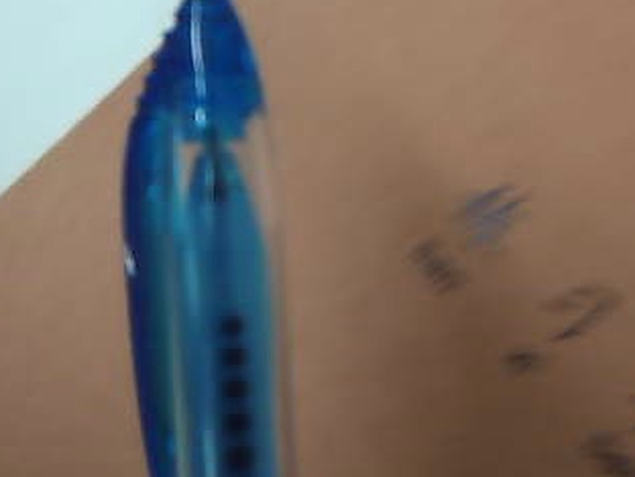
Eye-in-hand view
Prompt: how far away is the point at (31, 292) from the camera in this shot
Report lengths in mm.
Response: 189 millimetres

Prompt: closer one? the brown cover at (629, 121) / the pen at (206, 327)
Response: the pen

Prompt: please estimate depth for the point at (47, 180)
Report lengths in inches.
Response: 7.6 inches

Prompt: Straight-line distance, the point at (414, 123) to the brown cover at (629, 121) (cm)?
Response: 3.8 centimetres

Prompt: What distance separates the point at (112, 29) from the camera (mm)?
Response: 195 millimetres

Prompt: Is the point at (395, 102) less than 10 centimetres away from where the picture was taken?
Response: nope

